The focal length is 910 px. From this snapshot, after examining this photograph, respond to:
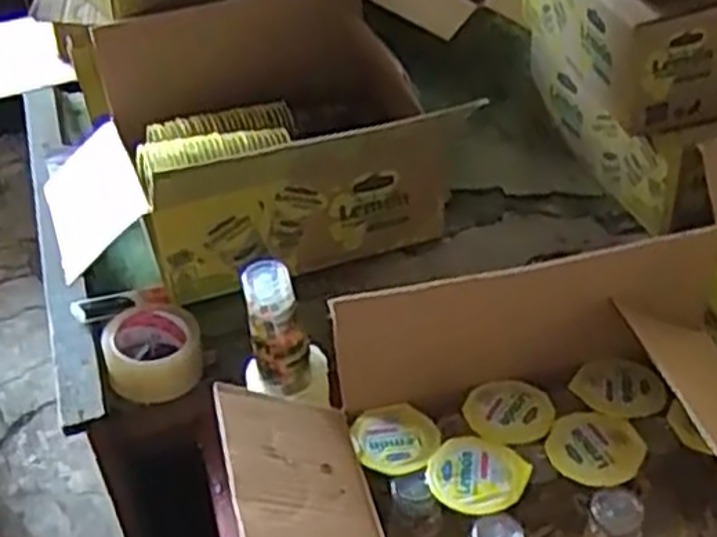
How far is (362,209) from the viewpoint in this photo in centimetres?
100.2

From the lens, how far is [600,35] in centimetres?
100.9

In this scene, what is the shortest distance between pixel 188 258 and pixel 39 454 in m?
1.00

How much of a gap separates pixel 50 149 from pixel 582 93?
2.202ft

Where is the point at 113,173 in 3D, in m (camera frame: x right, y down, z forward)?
(-0.311, -0.121, 1.143)

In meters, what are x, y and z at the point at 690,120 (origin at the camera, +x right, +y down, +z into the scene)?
(0.357, -0.159, 0.989)

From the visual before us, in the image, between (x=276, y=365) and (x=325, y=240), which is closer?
(x=276, y=365)

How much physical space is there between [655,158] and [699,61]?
4.96 inches

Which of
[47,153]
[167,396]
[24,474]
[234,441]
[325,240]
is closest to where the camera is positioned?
[234,441]

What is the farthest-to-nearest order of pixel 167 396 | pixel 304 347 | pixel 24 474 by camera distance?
pixel 24 474 → pixel 167 396 → pixel 304 347

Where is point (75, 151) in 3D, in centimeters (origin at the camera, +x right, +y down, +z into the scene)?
(-35.2, -14.6, 111.5)

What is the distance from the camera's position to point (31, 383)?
6.119 feet

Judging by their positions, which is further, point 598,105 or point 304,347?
point 598,105

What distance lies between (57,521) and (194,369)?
888 mm

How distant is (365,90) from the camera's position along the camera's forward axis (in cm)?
105.4

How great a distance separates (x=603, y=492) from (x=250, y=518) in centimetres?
27.9

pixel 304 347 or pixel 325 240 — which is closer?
pixel 304 347

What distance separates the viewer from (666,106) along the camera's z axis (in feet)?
3.17

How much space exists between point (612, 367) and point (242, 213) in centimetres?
39.9

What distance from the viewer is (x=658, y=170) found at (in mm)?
1025

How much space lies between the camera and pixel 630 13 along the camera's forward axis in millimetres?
915

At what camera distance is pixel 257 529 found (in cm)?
61.5

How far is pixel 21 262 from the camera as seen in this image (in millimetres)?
2125
